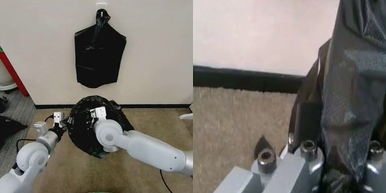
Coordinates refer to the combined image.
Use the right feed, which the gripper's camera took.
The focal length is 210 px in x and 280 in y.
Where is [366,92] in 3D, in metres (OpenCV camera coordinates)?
(0.033, -0.001, 0.085)

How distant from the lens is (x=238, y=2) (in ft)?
1.398

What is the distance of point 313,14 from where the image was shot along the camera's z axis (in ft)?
1.557

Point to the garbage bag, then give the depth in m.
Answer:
(360, 77), 0.084 m

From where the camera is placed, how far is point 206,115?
50.7 centimetres

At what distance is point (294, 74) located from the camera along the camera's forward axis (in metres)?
0.584

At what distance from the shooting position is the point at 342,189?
0.290 feet

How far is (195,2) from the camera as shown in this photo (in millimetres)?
411

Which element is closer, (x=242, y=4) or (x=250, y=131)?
(x=242, y=4)

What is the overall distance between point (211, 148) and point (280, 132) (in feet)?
0.541

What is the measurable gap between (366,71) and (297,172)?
4.2cm

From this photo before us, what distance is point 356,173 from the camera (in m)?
0.087

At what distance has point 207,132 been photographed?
488mm

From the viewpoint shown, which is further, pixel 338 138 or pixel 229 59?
pixel 229 59

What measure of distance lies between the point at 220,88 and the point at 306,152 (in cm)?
49.7

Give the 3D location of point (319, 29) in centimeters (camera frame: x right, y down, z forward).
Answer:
(7.6, -12.3, 50.2)

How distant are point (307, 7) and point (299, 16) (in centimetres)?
2.3

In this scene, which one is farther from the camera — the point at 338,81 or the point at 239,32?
the point at 239,32
